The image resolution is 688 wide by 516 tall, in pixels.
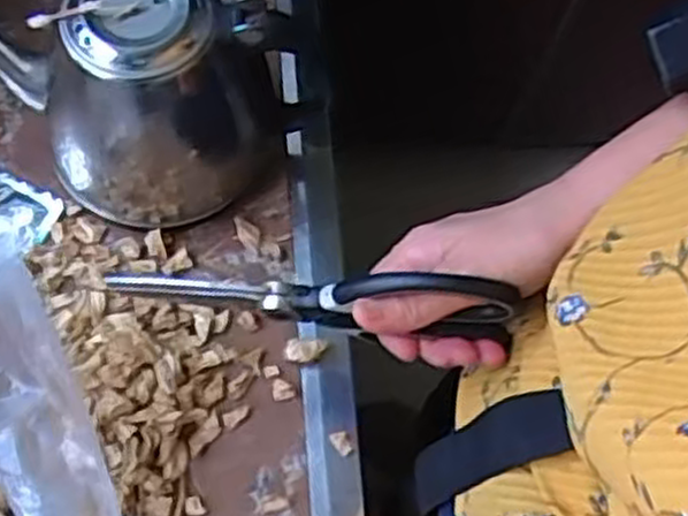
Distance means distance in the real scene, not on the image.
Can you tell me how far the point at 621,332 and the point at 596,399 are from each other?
3.2 centimetres

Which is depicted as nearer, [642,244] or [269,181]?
[642,244]

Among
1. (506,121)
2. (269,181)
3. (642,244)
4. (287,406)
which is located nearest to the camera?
(642,244)

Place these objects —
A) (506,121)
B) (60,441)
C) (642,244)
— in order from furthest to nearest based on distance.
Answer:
(506,121) → (60,441) → (642,244)

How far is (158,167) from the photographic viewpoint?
1.803ft

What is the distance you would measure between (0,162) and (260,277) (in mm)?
197

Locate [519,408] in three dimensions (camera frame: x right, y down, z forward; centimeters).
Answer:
(7.6, 6.6, 39.6)

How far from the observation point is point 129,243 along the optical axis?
557 millimetres

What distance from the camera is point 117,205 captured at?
552 millimetres

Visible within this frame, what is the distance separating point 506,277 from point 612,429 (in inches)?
4.40

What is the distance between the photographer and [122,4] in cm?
46.2

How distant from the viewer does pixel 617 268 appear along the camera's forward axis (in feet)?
1.150

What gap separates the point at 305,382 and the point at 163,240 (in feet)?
0.424

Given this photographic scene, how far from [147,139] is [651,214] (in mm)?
316

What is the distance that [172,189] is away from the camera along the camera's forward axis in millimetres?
554

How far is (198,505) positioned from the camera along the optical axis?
0.501 m

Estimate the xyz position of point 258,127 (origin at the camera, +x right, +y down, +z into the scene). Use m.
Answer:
(-0.057, -0.086, 0.565)

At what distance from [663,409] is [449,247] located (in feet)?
0.474

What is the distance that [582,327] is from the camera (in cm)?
33.8

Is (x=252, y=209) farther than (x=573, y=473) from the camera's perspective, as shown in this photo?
Yes

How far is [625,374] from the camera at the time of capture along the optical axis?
30.5cm

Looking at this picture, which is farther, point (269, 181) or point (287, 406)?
point (269, 181)

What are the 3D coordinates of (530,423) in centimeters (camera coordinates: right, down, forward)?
(7.9, 7.1, 38.7)
